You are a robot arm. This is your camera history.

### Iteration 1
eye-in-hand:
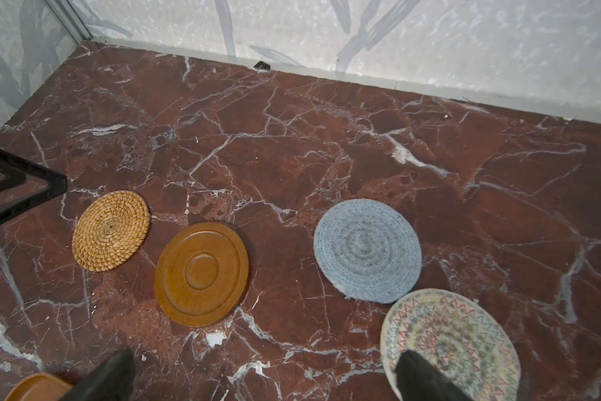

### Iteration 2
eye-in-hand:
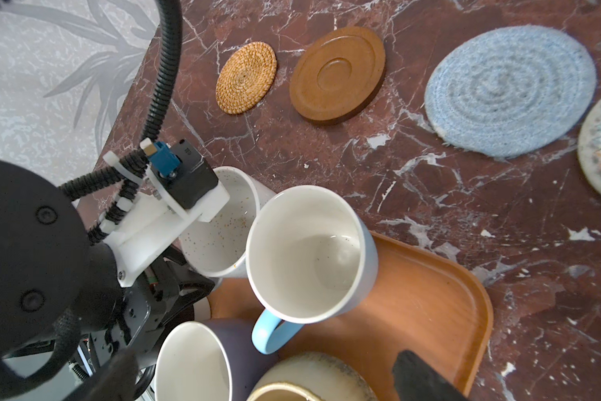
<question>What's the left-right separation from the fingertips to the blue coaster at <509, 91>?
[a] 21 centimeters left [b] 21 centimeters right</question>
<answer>[b]</answer>
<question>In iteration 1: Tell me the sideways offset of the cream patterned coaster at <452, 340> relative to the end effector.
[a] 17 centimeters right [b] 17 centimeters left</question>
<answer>[a]</answer>
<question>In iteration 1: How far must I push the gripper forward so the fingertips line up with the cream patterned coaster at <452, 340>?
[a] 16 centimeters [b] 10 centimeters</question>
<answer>[b]</answer>
